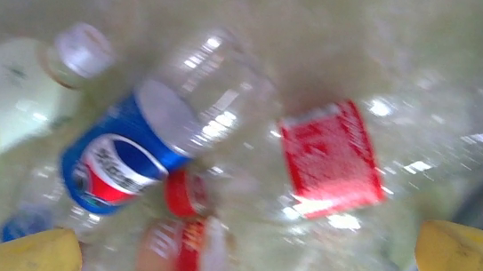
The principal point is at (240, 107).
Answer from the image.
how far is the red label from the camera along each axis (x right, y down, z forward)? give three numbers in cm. (4.8, 2.6, 18.3)
